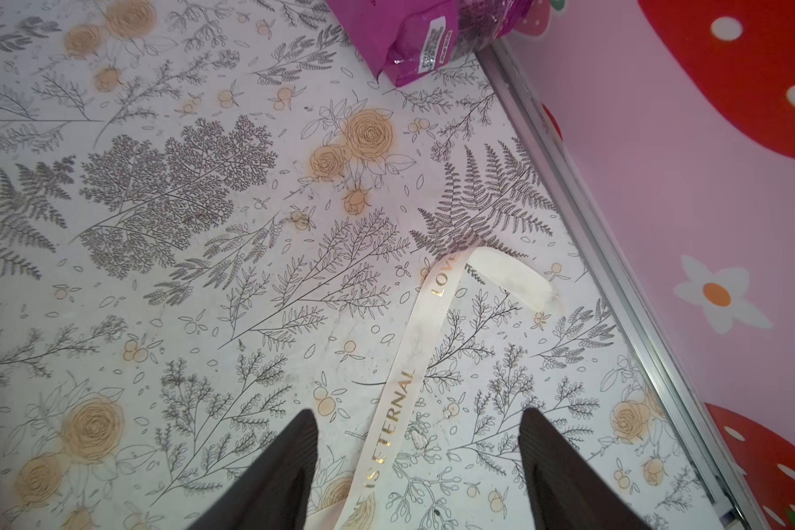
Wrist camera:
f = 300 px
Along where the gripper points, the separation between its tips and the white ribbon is 0.146 m.
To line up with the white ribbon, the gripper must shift right.
